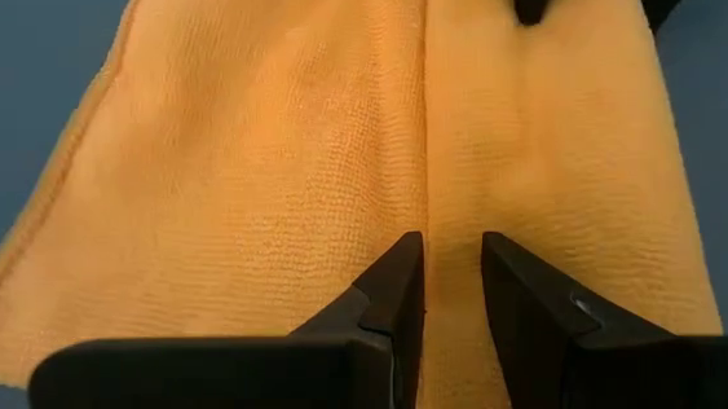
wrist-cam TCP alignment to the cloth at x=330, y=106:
left by 37 mm, up by 32 mm
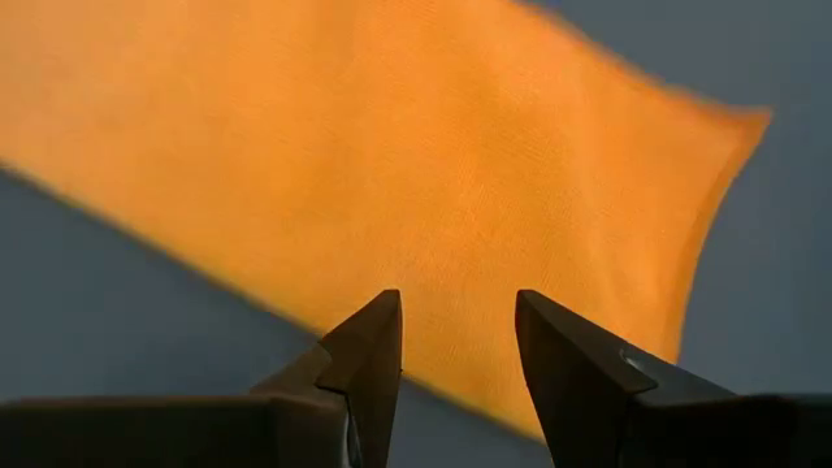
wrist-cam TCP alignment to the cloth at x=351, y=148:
left by 35 mm, up by 33 mm
